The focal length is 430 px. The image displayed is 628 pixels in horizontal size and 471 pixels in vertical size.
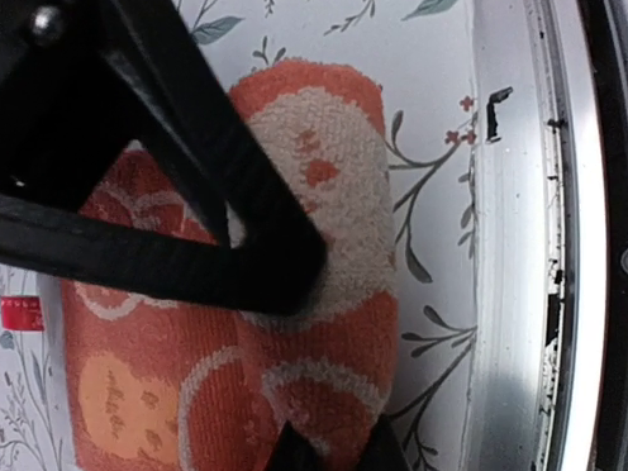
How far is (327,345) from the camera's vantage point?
0.082m

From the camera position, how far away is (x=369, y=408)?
8.1cm

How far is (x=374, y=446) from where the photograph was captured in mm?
78

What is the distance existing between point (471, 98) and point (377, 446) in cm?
9.1

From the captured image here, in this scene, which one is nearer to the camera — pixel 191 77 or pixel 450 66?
pixel 191 77

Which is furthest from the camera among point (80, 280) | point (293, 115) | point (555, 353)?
point (555, 353)

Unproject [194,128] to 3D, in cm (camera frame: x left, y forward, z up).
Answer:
(1.9, 6.6, 1.7)

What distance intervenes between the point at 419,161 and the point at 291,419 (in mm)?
74

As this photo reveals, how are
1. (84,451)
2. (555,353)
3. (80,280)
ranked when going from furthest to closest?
(84,451) > (555,353) > (80,280)

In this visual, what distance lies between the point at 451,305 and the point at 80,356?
13.4 cm

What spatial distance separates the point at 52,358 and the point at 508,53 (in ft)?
0.762

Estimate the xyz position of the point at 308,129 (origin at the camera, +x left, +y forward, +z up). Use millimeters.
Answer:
(1, 88, 22)

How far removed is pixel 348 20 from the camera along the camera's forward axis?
0.424 ft

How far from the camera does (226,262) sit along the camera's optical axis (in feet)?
0.230

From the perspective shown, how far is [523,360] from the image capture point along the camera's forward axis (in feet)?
0.360

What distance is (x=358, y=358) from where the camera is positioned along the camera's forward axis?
82 mm

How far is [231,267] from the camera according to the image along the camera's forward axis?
0.071 metres

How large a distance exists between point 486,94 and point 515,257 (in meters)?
0.050

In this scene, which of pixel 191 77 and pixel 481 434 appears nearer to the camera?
pixel 191 77

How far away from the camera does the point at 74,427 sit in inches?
5.75

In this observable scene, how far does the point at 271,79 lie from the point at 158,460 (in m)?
0.126

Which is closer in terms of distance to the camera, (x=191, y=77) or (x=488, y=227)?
(x=191, y=77)

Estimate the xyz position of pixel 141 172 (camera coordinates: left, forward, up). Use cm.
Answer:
(5.7, 13.4, 2.0)
